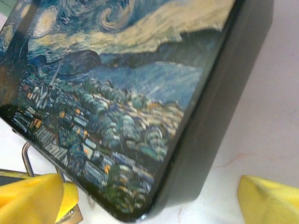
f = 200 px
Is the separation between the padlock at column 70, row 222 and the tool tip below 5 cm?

no

